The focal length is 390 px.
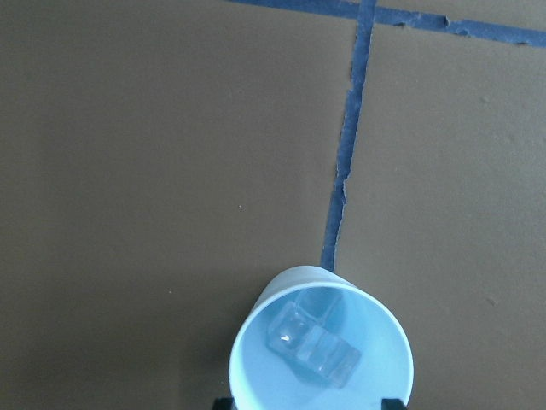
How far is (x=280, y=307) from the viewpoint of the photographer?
0.795 feet

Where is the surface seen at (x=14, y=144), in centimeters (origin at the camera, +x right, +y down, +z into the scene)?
(-15.9, -3.6, 24.2)

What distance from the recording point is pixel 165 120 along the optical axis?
0.793ft

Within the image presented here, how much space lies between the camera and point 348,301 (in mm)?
236

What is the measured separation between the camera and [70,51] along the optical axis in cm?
23.9

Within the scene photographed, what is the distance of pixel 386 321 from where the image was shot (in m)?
0.177

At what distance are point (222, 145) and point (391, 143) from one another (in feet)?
0.341

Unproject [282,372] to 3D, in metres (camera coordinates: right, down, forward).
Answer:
(0.005, 0.095, 0.221)

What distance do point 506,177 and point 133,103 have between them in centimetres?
23.4

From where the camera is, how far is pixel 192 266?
0.809 feet

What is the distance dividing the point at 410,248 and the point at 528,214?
0.251 feet

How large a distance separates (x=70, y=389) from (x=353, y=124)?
24.4 cm

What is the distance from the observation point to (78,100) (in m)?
0.241

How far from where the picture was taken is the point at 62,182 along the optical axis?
24.3 centimetres

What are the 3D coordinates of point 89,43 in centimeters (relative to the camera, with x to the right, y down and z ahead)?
(-11.2, -9.7, 23.9)

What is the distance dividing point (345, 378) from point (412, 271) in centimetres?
8.0

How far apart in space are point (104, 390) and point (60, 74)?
0.199 m

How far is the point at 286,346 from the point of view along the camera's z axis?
237 millimetres
